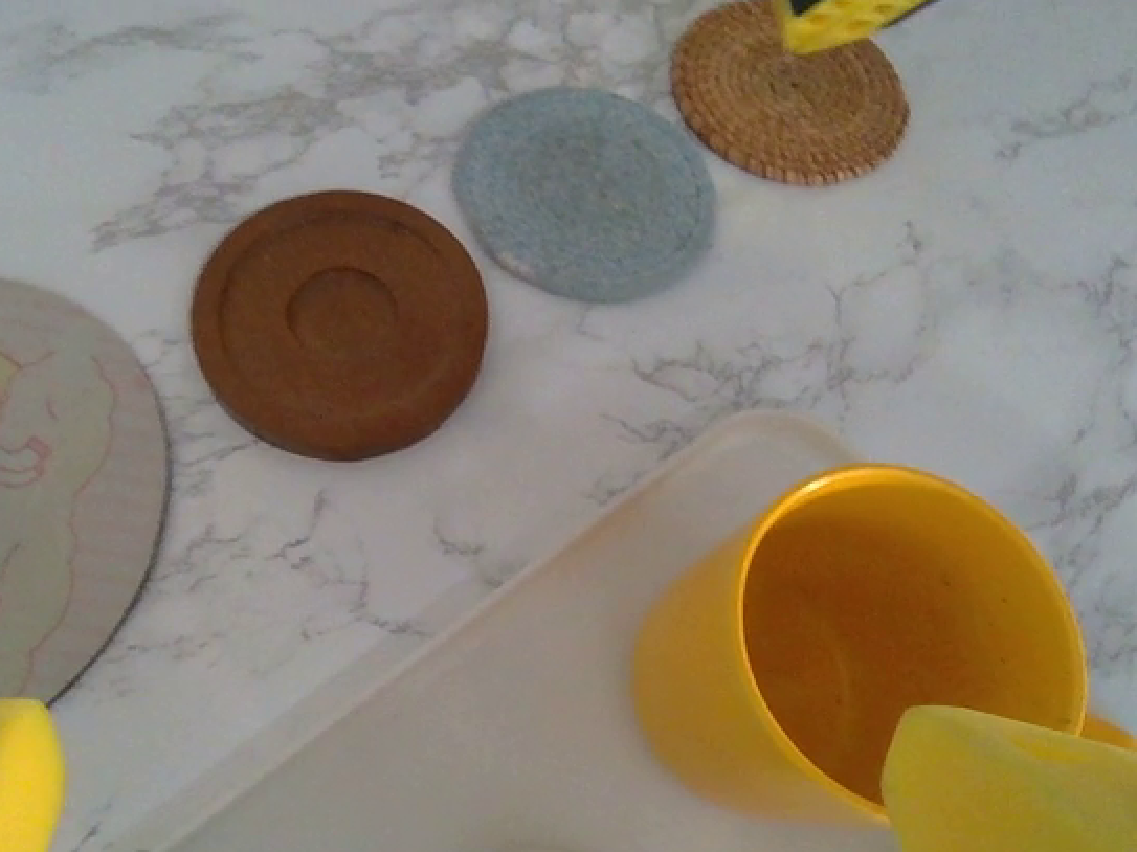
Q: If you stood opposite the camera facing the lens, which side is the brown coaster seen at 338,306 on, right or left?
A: Right
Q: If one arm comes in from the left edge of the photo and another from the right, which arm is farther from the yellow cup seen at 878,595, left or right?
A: Left
